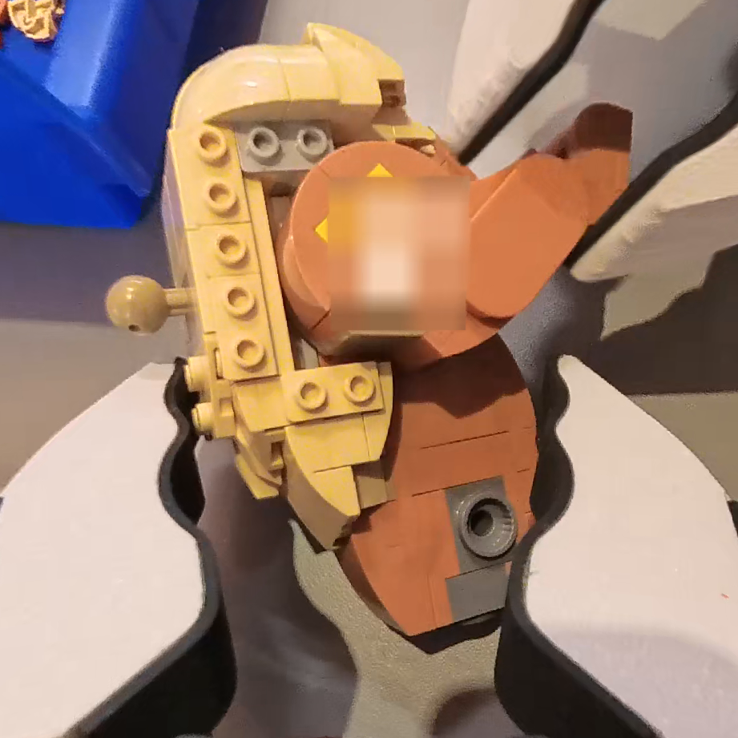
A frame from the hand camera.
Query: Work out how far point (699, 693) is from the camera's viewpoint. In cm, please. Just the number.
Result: 6.2
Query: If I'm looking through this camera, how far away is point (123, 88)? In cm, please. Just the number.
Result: 14.3
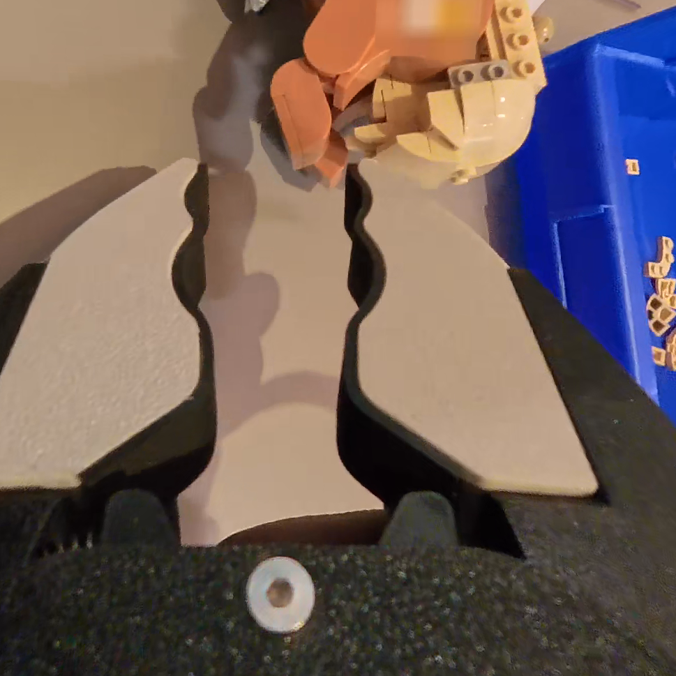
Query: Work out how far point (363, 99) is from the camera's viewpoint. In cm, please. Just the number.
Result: 14.4
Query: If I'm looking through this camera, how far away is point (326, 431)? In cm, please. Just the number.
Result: 20.1
